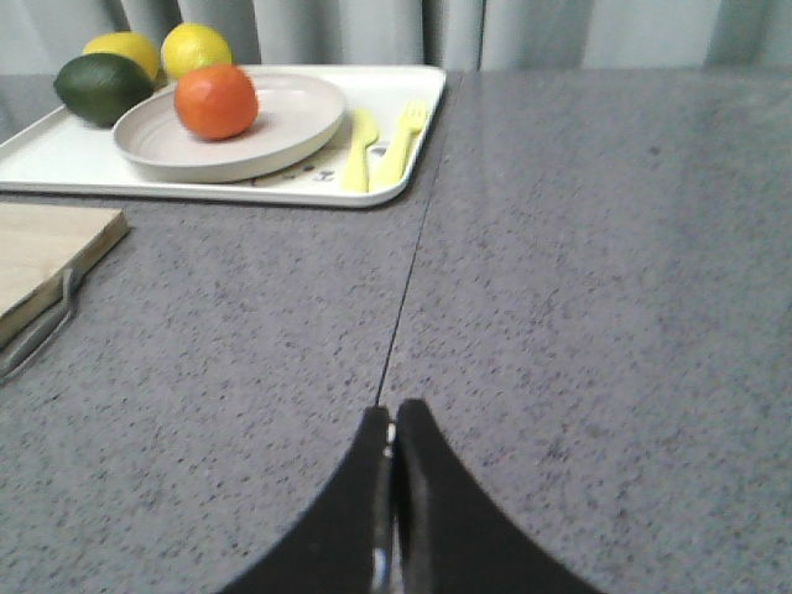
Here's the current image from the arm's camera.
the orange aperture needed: 6.8cm
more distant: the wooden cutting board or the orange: the orange
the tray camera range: 54.6cm
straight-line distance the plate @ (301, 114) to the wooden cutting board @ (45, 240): 26.7cm
